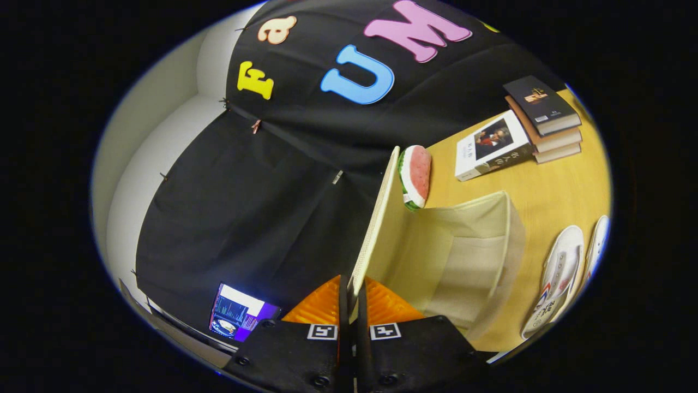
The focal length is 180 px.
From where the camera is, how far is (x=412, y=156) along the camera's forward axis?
0.586 metres

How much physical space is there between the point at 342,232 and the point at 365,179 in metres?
0.379

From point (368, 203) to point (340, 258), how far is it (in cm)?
40.8

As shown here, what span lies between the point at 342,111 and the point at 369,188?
53.2 cm

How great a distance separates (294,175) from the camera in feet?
3.023

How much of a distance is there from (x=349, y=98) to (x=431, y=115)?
0.368 meters

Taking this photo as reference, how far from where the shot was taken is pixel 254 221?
31.46 inches

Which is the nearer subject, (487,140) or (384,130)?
(487,140)

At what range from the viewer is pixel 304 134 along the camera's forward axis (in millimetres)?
920

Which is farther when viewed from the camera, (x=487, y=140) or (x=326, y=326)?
(x=487, y=140)

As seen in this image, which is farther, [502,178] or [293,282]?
[293,282]

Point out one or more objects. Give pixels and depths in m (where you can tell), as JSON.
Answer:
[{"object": "white book", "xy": [491, 144], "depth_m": 0.346}, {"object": "beige fabric storage box", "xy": [479, 256]}, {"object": "watermelon-slice toy", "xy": [417, 175], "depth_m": 0.577}, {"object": "wooden table", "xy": [545, 191]}, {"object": "lit screen", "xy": [236, 317]}]

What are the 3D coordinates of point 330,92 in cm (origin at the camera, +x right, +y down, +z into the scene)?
(-10.6, -57.8, 65.9)

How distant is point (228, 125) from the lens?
32.16 inches

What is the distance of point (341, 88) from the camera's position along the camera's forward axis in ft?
2.059

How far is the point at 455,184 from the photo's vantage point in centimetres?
50.0

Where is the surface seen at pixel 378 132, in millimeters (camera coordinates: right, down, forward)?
(118, -396, 805)

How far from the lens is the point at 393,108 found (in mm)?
664
